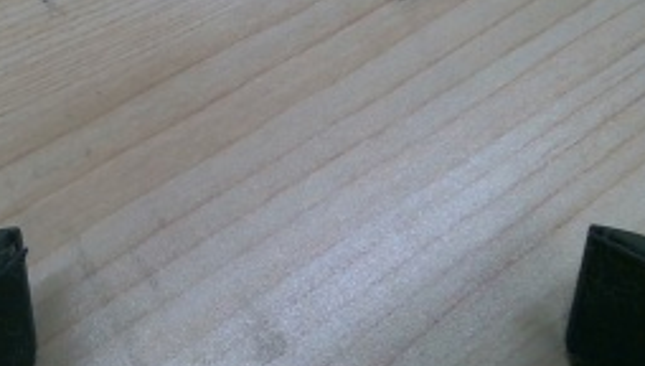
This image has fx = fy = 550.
Seen from the camera, pixel (283,128) lies at a depth of 119 millimeters.
Measured point to point, pixel (526,179) and pixel (212,329) are 71 millimeters apart.
distance from pixel (146,74) to pixel (354,313) is roughly 70 millimeters
